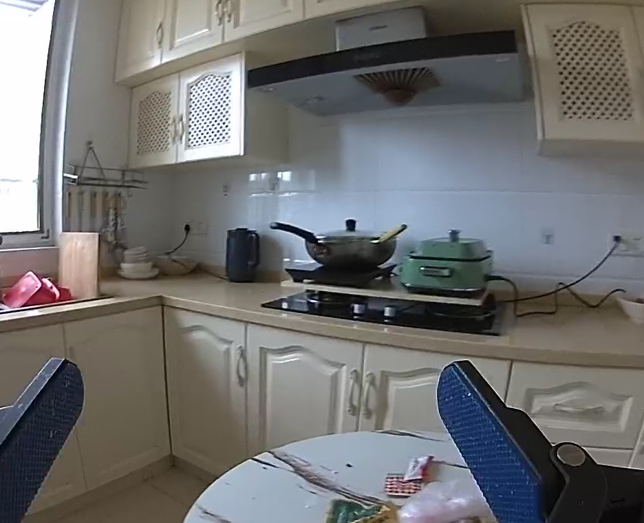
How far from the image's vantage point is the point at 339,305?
136.9cm

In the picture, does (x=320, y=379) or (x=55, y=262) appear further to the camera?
(x=55, y=262)

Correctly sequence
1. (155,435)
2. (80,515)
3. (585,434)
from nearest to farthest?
(585,434), (80,515), (155,435)

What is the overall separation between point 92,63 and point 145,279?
1084mm

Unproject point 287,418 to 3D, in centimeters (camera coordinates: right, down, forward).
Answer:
(-9.8, 49.7, 127.7)

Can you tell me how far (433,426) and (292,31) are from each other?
135.7cm

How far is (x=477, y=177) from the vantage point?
1.48 m

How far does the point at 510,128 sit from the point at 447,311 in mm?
712

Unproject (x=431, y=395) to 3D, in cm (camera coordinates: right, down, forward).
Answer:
(29.4, 34.8, 105.2)

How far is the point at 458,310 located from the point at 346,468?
2.567 feet

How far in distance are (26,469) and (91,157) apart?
6.592ft

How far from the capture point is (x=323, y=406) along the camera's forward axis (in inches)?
47.58

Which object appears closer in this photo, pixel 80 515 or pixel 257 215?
pixel 80 515

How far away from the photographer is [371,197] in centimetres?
168.3

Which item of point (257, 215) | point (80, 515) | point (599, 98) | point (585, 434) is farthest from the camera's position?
point (257, 215)

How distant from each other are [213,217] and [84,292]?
0.84m

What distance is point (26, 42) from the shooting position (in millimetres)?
1457

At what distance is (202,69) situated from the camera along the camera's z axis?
1.66 m

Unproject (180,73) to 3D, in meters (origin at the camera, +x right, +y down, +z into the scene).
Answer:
(-0.624, -0.856, 1.722)

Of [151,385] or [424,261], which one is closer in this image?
[424,261]

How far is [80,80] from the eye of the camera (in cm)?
161.7

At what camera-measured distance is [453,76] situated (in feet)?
3.83

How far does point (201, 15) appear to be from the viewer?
1488mm
